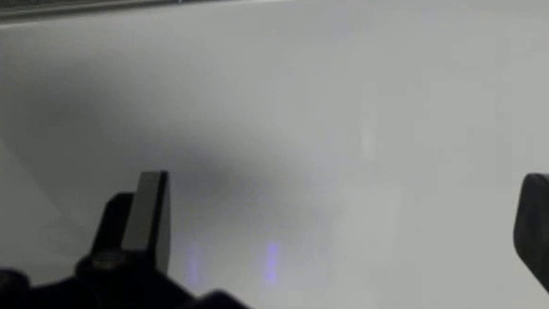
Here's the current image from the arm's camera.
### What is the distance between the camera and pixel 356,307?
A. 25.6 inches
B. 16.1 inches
B. 16.1 inches

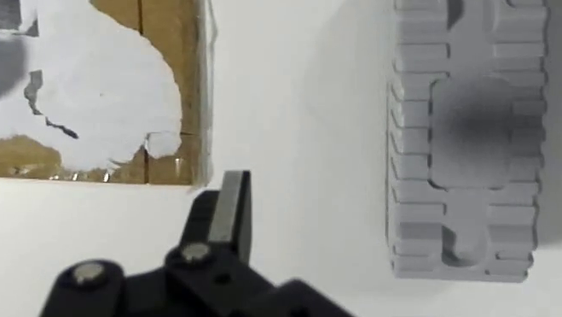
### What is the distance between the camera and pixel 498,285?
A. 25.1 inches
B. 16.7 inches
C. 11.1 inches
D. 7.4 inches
C. 11.1 inches

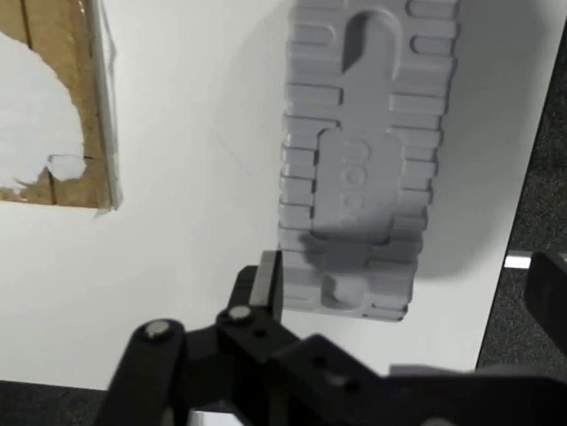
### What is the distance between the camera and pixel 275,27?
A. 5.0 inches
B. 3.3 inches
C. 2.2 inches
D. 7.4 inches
D. 7.4 inches

